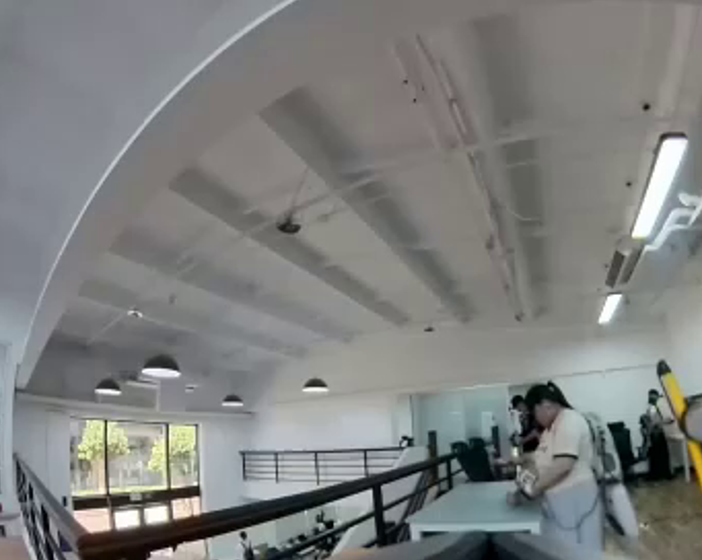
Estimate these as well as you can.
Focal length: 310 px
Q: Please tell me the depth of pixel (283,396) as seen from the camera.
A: It's roughly 7.91 metres from the lens.
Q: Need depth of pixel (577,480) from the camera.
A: Estimated at 1.07 metres.
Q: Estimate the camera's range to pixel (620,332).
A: Depth: 4.32 metres.
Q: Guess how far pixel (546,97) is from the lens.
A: 2.00 metres or so.
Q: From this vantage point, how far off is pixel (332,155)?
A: Close to 3.09 metres.
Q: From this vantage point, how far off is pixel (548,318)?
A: Close to 5.25 metres.
